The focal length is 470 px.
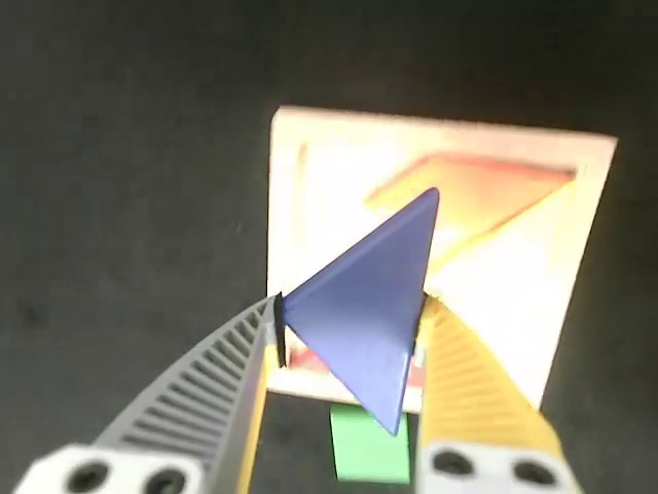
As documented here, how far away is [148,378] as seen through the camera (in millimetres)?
238

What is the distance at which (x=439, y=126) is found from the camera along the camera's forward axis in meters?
0.169

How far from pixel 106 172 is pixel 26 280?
0.075 meters

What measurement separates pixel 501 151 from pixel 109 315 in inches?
7.45

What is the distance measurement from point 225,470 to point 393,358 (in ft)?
0.196

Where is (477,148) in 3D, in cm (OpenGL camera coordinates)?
(5.8, 3.3, -16.9)

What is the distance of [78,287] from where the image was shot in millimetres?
224

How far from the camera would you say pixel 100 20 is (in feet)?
0.588

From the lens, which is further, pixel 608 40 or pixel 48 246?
pixel 48 246

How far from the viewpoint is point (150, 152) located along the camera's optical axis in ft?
0.639

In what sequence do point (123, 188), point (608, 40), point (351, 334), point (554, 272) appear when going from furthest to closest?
1. point (123, 188)
2. point (554, 272)
3. point (608, 40)
4. point (351, 334)

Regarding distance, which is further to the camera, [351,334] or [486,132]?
[486,132]

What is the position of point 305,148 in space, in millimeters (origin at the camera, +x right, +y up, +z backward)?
(-5, 36, -181)

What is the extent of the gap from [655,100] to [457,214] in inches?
2.93

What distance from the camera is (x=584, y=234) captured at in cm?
17.4

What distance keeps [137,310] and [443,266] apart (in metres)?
0.143

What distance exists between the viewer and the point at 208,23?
0.568 ft

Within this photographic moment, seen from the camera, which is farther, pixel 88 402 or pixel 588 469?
pixel 88 402

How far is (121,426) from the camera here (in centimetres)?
8.3

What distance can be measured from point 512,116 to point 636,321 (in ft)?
0.312

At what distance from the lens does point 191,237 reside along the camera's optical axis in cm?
20.5

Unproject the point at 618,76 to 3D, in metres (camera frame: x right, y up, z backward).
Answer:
(0.101, 0.055, -0.157)

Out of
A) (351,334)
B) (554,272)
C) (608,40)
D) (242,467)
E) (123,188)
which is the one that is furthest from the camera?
(123,188)
